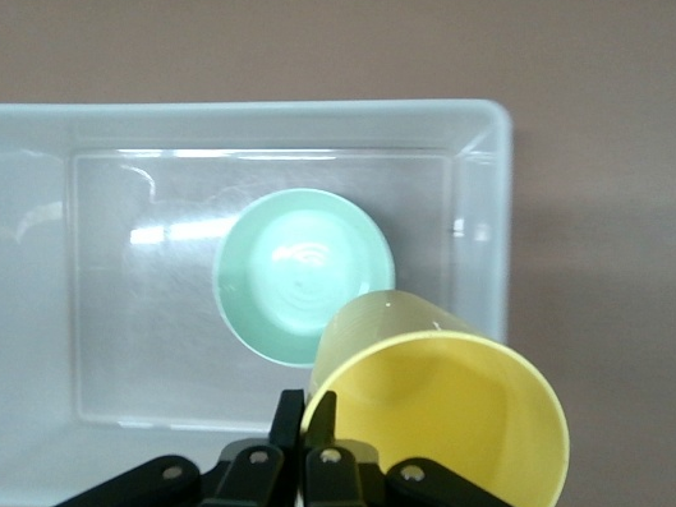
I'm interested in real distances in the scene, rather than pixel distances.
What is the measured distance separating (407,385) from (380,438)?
29mm

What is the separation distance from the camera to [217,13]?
14.61 inches

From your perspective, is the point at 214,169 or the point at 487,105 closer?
the point at 487,105

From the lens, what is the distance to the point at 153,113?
28.4 centimetres

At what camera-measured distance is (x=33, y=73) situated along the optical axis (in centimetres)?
38.3

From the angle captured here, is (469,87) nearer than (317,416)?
No

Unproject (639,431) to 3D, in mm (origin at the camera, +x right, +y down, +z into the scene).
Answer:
(225, 133, 367)

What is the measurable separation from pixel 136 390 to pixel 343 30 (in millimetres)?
321

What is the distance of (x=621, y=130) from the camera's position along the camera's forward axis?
35.7 centimetres

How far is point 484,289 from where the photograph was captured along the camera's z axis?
0.951 feet

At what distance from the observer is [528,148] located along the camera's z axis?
36.1cm

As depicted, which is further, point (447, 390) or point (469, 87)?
point (469, 87)

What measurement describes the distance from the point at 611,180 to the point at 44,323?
43.0 centimetres

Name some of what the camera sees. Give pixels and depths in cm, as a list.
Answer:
- bowl (289, 272): 37.8 cm
- cup (436, 414): 20.8 cm

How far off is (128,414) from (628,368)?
38.6cm

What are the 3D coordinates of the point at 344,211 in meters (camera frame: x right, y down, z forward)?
(0.005, -0.030, 0.356)

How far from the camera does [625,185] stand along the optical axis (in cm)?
35.9

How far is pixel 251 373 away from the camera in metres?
0.385
